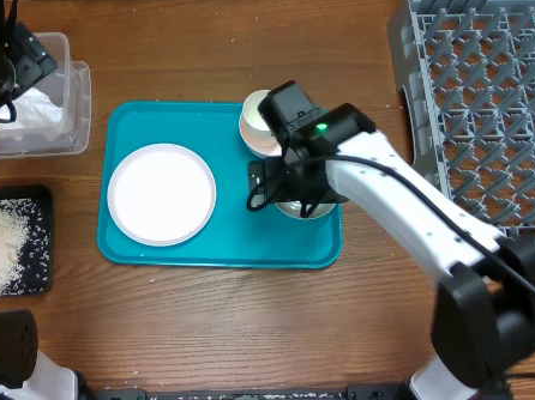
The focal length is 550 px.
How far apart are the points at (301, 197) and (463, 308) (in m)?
0.336
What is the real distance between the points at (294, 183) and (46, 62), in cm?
34.1
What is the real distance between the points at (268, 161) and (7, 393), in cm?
42.6
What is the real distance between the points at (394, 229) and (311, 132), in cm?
13.3
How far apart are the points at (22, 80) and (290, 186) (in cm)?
35.7
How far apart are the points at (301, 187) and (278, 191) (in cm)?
5.1
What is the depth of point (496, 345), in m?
0.438
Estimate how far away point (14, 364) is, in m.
0.450
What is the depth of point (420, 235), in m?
0.477
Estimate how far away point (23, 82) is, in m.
0.628
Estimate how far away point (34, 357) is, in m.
0.497
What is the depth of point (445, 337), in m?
0.474
